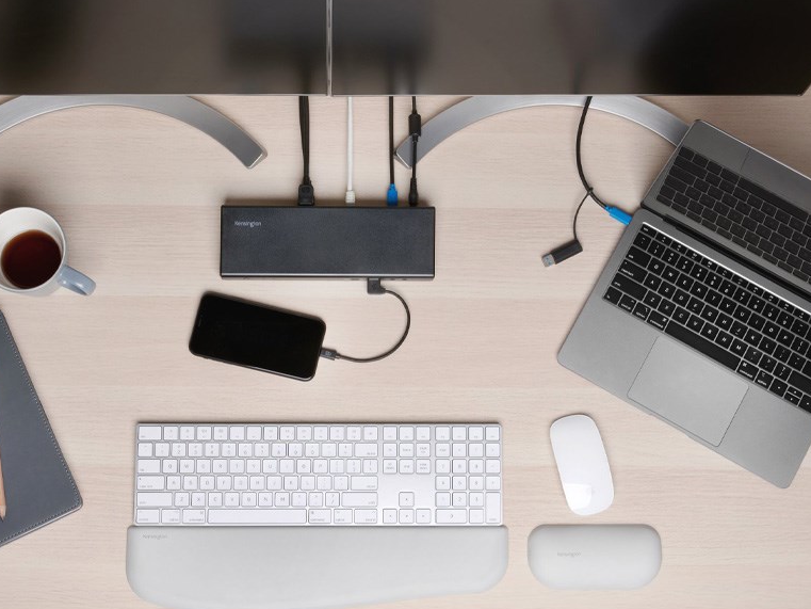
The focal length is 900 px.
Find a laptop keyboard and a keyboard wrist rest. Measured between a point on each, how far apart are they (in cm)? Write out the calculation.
Laptop keyboard: at (726, 317), depth ≈ 103.3 cm
Keyboard wrist rest: at (308, 564), depth ≈ 102.1 cm
Offset in the image plane ≈ 55.3 cm
Depth offset = 103.3 − 102.1 = 1.2 cm
Straight-line distance = √(offset in the image plane² + depth offset²) = √(55.3² + 1.2²) = 55.3 cm
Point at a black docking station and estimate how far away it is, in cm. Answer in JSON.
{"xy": [326, 241], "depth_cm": 105.7}
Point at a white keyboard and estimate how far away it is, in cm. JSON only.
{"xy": [319, 475], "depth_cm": 104.0}
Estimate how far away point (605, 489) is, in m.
1.03
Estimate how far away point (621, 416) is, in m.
1.05
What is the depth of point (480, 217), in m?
1.08
